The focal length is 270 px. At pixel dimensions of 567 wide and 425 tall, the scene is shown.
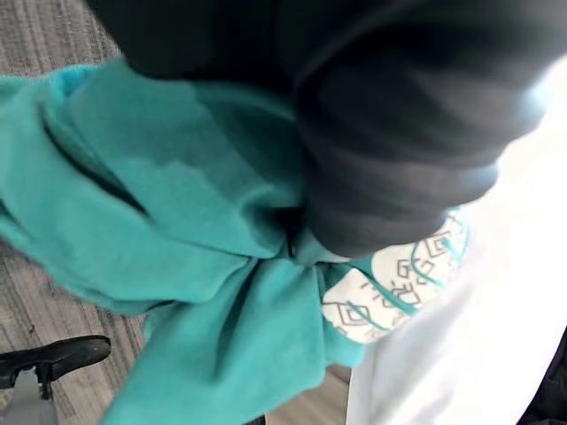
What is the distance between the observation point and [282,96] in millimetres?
77

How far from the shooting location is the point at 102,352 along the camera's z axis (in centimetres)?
63.2

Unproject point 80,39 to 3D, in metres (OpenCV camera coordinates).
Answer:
(-0.385, -0.331, 0.487)

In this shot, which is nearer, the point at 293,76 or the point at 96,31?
the point at 293,76

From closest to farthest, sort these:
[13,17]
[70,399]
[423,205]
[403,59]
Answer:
[403,59] < [423,205] < [13,17] < [70,399]

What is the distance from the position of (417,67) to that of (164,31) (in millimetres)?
58

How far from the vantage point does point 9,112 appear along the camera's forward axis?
84 millimetres

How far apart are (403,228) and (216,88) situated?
0.229 feet

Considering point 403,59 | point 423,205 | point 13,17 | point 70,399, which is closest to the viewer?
point 403,59

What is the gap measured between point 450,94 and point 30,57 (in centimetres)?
68.3

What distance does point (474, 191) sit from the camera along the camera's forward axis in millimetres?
78

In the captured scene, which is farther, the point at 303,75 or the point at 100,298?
the point at 100,298

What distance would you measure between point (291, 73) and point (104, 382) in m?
0.92

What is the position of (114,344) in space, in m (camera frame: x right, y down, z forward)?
(-0.451, 0.318, 0.689)

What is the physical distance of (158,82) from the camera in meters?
0.08

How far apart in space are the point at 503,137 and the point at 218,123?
76 mm

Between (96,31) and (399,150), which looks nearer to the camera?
(399,150)

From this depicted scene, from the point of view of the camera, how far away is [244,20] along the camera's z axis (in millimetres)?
59

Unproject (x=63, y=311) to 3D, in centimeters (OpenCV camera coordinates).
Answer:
(-52.6, 20.9, 62.0)

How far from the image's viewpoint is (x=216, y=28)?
0.06 metres

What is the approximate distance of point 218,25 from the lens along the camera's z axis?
0.199 ft

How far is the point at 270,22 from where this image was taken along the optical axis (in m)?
0.06
